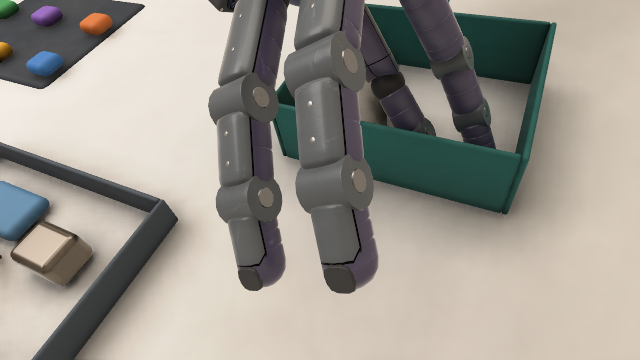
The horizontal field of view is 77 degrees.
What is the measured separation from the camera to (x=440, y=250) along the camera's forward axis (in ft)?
0.836

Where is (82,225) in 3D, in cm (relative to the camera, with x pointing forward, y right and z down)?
(30.8, -18.1, 3.5)

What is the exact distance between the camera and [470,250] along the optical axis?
0.252 m

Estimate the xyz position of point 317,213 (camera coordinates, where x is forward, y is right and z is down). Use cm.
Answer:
(13.3, -0.1, 1.1)

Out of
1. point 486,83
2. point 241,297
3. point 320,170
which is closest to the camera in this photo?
point 320,170

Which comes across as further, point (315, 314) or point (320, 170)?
point (315, 314)

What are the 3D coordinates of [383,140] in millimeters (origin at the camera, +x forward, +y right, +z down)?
(259, 41, -25)

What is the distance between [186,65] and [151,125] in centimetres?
8.9

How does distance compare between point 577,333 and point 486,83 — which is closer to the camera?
point 577,333

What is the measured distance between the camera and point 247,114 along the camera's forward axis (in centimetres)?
15.9

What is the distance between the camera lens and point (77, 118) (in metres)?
0.393

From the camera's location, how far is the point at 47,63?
1.423 ft

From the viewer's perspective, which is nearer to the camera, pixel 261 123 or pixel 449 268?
pixel 261 123

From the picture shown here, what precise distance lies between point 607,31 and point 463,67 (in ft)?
0.722

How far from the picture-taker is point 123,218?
1.007ft

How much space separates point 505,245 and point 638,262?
7.1 cm

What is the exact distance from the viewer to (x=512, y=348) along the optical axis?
21.4 cm

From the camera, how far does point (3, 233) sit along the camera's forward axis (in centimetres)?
30.0

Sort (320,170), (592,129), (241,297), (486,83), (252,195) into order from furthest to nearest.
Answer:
(486,83), (592,129), (241,297), (252,195), (320,170)

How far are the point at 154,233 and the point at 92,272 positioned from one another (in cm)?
5.1

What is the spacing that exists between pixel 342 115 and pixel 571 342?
7.21 inches

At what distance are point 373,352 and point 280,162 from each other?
158 mm

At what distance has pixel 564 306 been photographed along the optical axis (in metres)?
0.224
